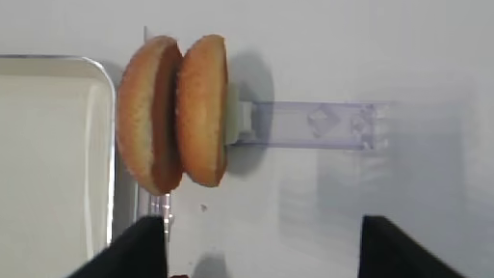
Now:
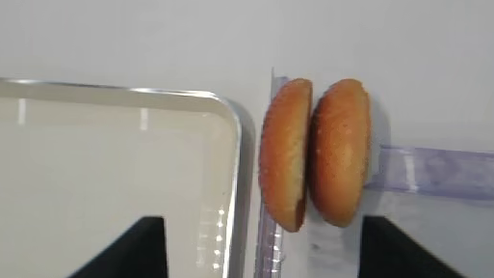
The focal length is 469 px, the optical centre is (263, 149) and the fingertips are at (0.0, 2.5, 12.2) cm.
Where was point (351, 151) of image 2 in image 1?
[205, 109]
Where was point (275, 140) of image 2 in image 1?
[124, 103]
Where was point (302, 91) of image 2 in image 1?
[155, 49]
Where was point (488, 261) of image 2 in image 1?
[367, 207]
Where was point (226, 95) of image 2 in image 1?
[103, 57]
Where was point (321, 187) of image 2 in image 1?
[182, 149]
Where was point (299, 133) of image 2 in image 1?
[145, 94]
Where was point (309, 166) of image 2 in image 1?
[172, 128]
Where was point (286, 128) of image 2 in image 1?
[133, 90]
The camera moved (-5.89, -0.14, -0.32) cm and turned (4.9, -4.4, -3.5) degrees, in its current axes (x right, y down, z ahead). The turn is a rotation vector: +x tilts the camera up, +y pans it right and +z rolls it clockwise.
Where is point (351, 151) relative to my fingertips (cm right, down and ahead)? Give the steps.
Match in image 1: (205, 109)
Lens distortion: small
With the camera's turn undone = (205, 109) rotated by (-4.9, 4.4, 3.5) degrees = (243, 147)
Shift in x = 243 - 351 = -108 px
Pixels from centre = 243 - 263 = -20 px
Depth = (focal length * move right - pixels from centre * move ahead) / shift = (469 * (-5.89) - (-20) * (-0.32)) / (-108) = (-2762.41 - 6.4) / (-108) = -2768.81 / (-108) = 25.6 cm
Right of the camera = (x - centre x) * depth / focal length = (351 - 263) * 25.6 / 469 = 4.8 cm
Down from the camera = (y - centre y) * depth / focal length = (151 - 149) * 25.6 / 469 = 0.1 cm
Offset = (right, down, depth) - fingertips = (4.8, 0.1, 25.6) - (0.0, 2.5, 12.2) = (4.8, -2.4, 13.4) cm
Between the fingers? no
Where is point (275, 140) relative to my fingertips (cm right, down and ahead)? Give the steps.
Match in image 1: (124, 103)
Lens distortion: small
With the camera's turn undone = (124, 103) rotated by (-4.9, 4.4, 3.5) degrees = (165, 137)
Shift in x = 165 - 275 = -110 px
Pixels from centre = 165 - 263 = -98 px
Depth = (focal length * move right - pixels from centre * move ahead) / shift = (469 * (-5.89) - (-98) * (-0.32)) / (-110) = (-2762.41 - 31.36) / (-110) = -2793.77 / (-110) = 25.4 cm
Right of the camera = (x - centre x) * depth / focal length = (275 - 263) * 25.4 / 469 = 0.6 cm
Down from the camera = (y - centre y) * depth / focal length = (140 - 149) * 25.4 / 469 = -0.5 cm
Offset = (right, down, depth) - fingertips = (0.6, -0.5, 25.4) - (0.0, 2.5, 12.2) = (0.6, -3.0, 13.2) cm
Between the fingers? no
